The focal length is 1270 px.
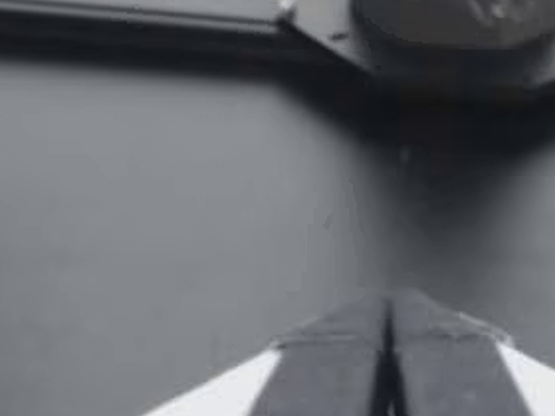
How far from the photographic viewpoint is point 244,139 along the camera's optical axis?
639 mm

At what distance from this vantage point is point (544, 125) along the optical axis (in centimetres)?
64.8

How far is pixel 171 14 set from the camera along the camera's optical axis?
0.708 meters

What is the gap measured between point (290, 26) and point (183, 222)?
0.516 feet

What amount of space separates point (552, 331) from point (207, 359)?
5.63 inches

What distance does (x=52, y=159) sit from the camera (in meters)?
0.626

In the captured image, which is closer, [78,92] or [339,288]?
[339,288]

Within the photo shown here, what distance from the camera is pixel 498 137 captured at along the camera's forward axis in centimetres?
63.9

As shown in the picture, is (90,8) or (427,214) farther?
(90,8)

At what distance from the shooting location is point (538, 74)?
2.112ft

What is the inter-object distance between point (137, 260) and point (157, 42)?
185 millimetres

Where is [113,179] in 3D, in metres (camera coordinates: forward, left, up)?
(0.613, 0.077, 0.013)

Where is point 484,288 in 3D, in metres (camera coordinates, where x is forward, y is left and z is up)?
(0.544, -0.090, -0.035)

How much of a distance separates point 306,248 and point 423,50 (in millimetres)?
148

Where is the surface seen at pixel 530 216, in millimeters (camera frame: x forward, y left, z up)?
(585, -118, -4)

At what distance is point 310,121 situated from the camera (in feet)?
2.142

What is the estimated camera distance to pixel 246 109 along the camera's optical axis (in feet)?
2.173

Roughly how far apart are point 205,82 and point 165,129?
0.159 ft

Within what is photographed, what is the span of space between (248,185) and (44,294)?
115mm

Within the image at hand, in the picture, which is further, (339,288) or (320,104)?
(320,104)

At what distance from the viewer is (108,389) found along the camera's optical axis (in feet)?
1.636
